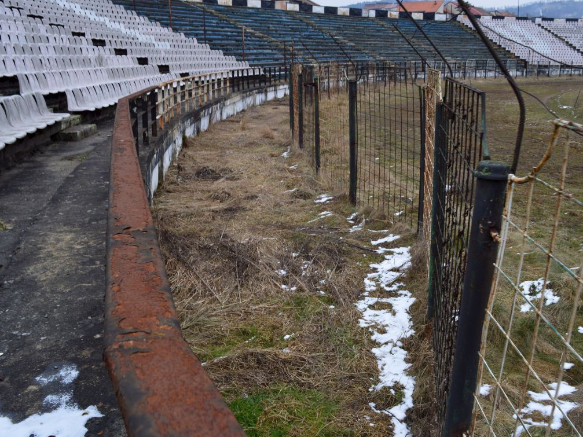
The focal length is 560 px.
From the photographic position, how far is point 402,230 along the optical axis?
575 centimetres

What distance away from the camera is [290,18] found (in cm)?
3915

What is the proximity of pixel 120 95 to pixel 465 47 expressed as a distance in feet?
122

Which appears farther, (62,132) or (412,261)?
(62,132)

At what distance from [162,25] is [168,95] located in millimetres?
20289

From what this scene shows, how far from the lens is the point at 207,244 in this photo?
17.1 ft

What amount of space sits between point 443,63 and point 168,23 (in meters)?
15.2

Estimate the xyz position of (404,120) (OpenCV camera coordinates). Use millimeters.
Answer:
(3097, -2668, 15311)

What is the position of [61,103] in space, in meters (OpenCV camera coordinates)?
(-3.63, -1.80, 8.95)

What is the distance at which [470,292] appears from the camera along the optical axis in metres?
1.86

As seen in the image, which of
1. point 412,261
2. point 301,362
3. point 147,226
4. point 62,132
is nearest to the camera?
point 147,226

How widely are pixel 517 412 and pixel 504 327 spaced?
7.93 ft

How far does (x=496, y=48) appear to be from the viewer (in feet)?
147

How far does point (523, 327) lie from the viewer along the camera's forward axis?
392 cm

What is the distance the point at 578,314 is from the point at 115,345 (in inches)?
156

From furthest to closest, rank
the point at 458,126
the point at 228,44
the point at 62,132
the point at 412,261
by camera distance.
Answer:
the point at 228,44, the point at 62,132, the point at 412,261, the point at 458,126

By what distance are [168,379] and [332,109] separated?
37.8 feet

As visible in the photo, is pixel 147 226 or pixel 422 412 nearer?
pixel 147 226

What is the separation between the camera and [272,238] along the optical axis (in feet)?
18.1

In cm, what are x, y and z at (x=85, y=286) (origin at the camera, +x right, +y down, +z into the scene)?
(-106, 35, 292)

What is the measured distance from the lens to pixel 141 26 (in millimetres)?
24552

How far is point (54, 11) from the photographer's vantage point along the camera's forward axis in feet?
63.8

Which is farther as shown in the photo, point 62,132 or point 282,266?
point 62,132
